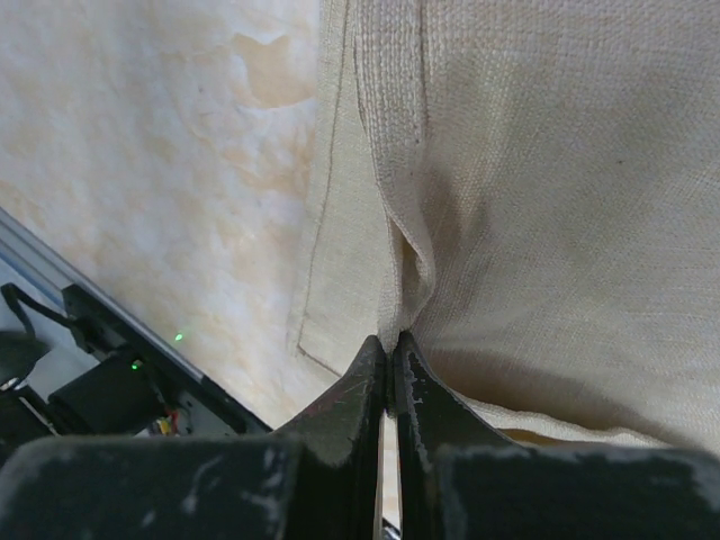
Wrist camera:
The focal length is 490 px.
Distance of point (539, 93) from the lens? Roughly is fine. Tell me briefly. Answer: The depth of point (539, 93) is 13 cm.
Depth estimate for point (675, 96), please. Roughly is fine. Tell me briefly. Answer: The range from the camera to point (675, 96) is 12 cm.
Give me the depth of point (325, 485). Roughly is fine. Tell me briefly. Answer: The camera depth at point (325, 485) is 4 cm.
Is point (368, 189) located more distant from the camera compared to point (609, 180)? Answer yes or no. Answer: Yes.
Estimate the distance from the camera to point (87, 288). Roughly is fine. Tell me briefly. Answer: Point (87, 288) lies at roughly 41 cm from the camera.
